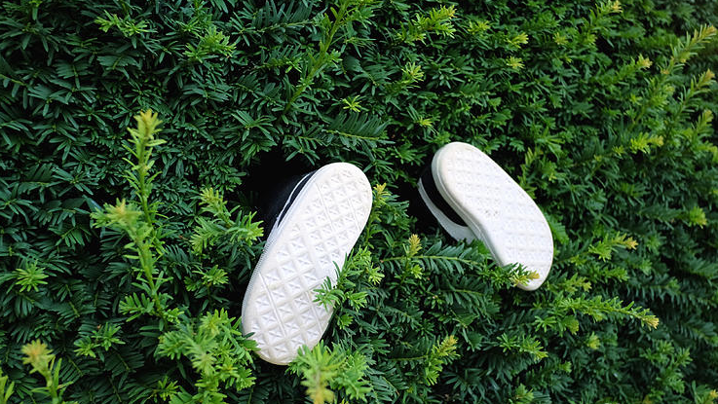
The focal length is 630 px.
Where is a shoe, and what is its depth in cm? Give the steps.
Position in the image: (305, 260)
Edge pixels: (262, 357), (346, 163)
Size in pixels = sqrt((346 - 262)^2 + (357 - 163)^2) = 211 px
Physical size ≈ 17.5 cm
Depth = focal length * physical size / size in pixels = 630 * 17.5 / 211 = 52.3 cm
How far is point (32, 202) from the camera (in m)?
0.486
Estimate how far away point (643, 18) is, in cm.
76.5
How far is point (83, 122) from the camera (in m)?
0.504
